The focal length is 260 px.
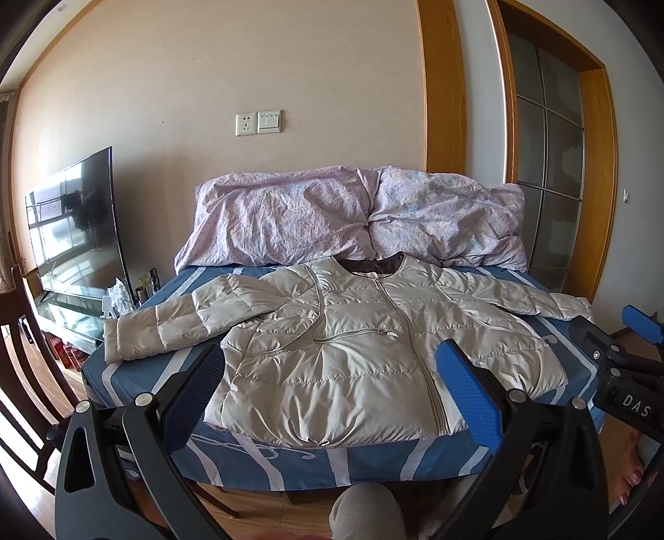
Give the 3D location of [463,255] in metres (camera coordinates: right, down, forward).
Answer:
(0.447, -0.049, 0.779)

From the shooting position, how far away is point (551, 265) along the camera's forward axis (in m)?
1.241

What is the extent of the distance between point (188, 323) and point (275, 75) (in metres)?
0.853

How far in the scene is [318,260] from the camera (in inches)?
28.41

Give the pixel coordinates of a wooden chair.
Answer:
(13,377)

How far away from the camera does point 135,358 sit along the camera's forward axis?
0.338 meters

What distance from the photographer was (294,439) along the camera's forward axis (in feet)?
0.774

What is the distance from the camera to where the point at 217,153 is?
2.715ft

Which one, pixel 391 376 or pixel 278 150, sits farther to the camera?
pixel 278 150

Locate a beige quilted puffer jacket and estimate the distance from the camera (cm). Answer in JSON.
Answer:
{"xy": [353, 345], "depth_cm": 37.2}

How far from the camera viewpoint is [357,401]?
277 millimetres

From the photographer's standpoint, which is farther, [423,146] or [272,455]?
[423,146]

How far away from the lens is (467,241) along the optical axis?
75.6 cm

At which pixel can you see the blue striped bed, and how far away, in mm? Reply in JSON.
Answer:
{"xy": [291, 461], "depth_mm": 315}

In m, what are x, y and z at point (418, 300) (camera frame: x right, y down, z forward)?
(0.188, 0.065, 0.526)

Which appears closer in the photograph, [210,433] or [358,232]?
[210,433]

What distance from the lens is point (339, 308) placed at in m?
0.464

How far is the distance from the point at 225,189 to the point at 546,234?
1757 mm

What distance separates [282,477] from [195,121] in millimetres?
1132

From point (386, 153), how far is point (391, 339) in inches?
27.23

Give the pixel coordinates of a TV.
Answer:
(75, 224)
